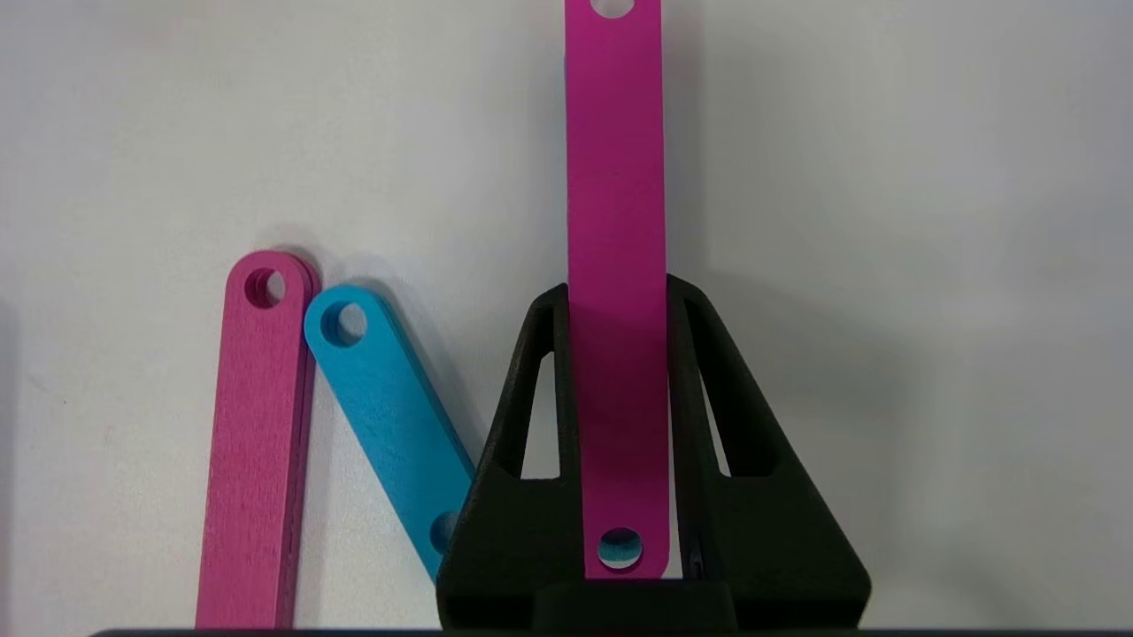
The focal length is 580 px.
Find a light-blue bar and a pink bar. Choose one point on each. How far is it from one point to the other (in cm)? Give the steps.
Light-blue bar: pixel (389, 416), depth: about 12.2 cm
Pink bar: pixel (616, 264), depth: about 11.2 cm
Gap in the image plane: about 5.7 cm
Depth gap = 12.2 - 11.2 = 1.0 cm
Distance = sqrt(gap in the image plane^2 + depth gap^2) = sqrt(5.7^2 + 1.0^2) = 5.8 cm
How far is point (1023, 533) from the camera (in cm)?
12.3
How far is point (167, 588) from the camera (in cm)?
13.1
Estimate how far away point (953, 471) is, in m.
0.124
